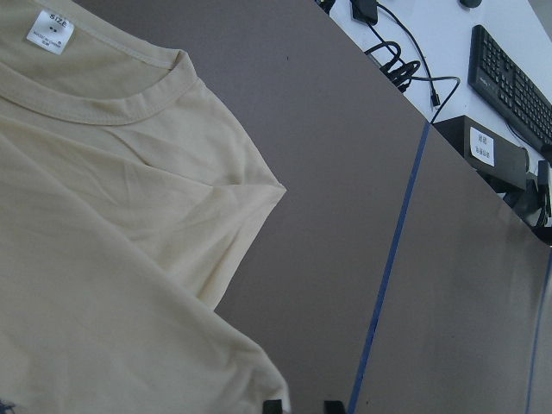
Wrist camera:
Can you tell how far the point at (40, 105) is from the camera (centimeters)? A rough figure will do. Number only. 25
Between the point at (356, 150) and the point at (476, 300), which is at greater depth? point at (476, 300)
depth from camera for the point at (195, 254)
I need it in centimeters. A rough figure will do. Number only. 30
